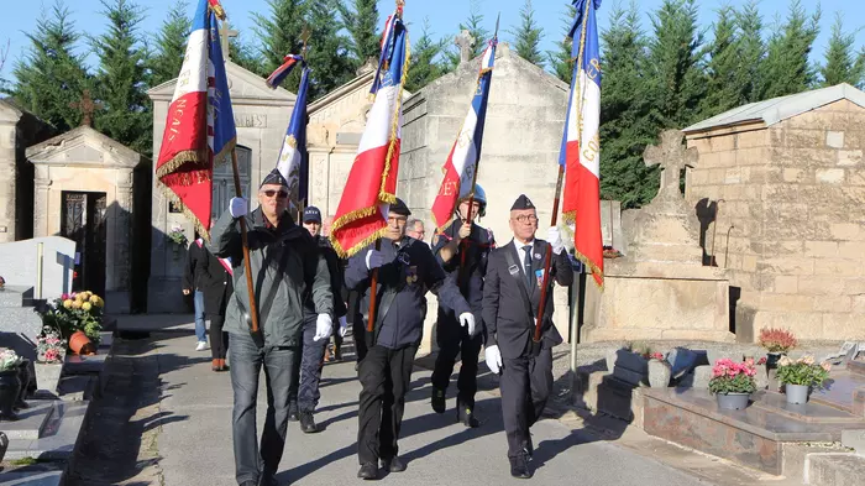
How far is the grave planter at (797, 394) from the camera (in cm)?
932.0
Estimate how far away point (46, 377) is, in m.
9.570
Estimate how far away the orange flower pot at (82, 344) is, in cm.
1167.2
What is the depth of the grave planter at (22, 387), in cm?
829.7
